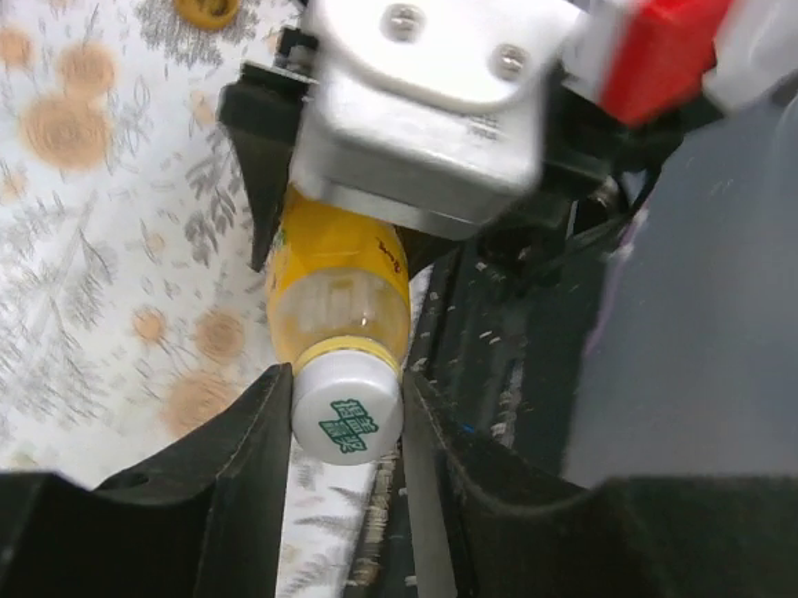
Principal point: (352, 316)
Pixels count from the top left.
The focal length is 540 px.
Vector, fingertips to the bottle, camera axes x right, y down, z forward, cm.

(-0.3, -2.8, 2.0)

